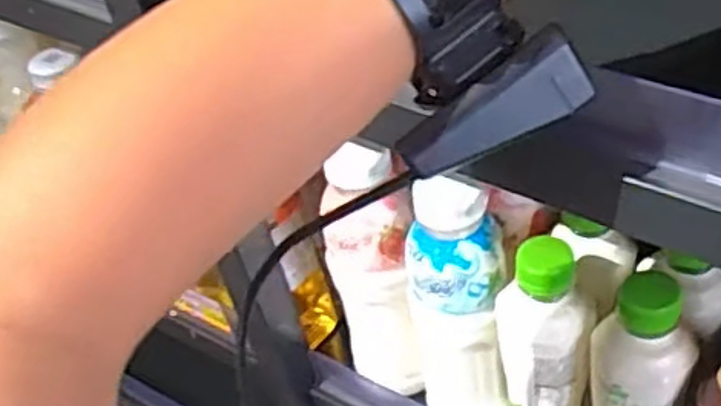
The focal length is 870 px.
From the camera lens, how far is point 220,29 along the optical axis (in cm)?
27.2

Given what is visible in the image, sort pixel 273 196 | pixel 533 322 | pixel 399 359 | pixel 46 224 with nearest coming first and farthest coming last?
pixel 46 224 < pixel 273 196 < pixel 533 322 < pixel 399 359

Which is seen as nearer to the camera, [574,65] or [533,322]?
[574,65]

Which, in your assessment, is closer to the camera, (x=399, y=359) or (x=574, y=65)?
(x=574, y=65)

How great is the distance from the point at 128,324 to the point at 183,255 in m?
0.027

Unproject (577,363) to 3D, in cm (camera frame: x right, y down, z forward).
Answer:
(12.6, 9.3, 48.7)

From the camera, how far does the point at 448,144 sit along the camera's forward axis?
306mm

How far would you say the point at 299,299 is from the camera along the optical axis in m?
0.692

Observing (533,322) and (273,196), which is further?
(533,322)

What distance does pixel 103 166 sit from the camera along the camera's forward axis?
0.851 feet

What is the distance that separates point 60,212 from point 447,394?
386 millimetres

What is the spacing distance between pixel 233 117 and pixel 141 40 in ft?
0.116

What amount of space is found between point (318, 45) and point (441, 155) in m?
0.060

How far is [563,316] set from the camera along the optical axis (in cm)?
47.0

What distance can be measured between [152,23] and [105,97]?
28mm

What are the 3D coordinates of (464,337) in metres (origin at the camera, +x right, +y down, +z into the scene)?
(0.065, 0.084, 0.529)

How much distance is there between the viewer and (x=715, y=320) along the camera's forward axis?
475 mm

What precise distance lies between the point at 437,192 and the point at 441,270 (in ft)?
0.152

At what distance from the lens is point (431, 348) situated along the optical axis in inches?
22.27

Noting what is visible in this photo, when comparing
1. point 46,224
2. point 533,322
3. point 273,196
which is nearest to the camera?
point 46,224

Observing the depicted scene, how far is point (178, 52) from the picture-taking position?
0.272 m

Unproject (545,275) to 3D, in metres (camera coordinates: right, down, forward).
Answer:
(0.100, 0.039, 0.459)

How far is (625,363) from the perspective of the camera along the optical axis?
1.451ft
